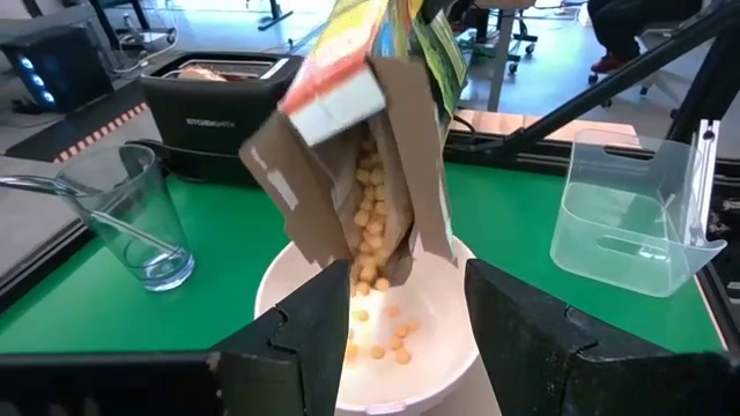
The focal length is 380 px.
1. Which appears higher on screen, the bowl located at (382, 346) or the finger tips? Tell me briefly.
The finger tips are higher in the shot.
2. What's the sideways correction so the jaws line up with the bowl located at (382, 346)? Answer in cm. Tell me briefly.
Looks like 0.4 centimetres left.
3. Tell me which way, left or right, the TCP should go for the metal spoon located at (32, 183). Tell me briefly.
Left, I think.
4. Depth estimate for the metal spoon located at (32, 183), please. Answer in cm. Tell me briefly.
Approximately 30.3 centimetres.
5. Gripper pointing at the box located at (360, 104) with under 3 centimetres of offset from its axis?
No.
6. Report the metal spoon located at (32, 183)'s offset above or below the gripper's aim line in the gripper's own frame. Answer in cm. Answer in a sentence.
It's 2.6 centimetres down.
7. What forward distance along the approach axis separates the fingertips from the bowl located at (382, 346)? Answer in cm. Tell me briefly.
Roughly 16.3 centimetres ahead of the tips.
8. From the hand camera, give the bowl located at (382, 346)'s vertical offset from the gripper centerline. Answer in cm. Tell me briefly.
Target offset 16.0 centimetres down.
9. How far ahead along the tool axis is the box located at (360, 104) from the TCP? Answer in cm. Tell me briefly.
7.6 centimetres or so.
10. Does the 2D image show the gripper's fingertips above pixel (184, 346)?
Yes.
